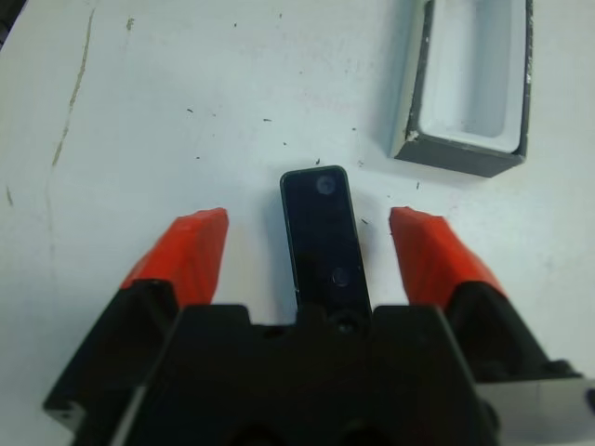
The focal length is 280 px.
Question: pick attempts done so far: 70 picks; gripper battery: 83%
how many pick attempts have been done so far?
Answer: 70 picks have been done so far.

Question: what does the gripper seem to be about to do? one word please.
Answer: grasping

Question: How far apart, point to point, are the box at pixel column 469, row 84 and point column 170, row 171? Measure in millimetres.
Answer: 146 mm

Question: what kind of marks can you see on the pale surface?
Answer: it has scratches and small dark specks scattered on it.

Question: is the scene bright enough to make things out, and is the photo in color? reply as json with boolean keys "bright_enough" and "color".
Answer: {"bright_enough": true, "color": true}

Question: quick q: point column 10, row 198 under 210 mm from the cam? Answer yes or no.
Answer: yes

